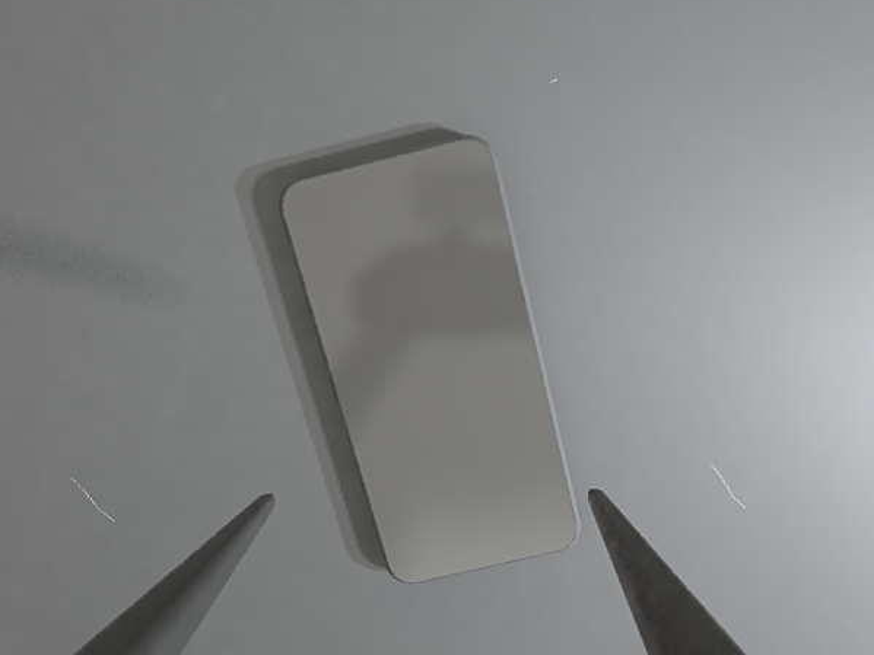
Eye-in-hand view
**Question:** In 3D, how far are the fingertips from pixel 37,9?
**Answer:** 7.6 in

**Question:** In 3D, how far are the fingertips from pixel 604,43?
**Answer:** 5.8 in

**Question:** In 3D, how far are the fingertips from pixel 438,372?
**Answer:** 2.9 in

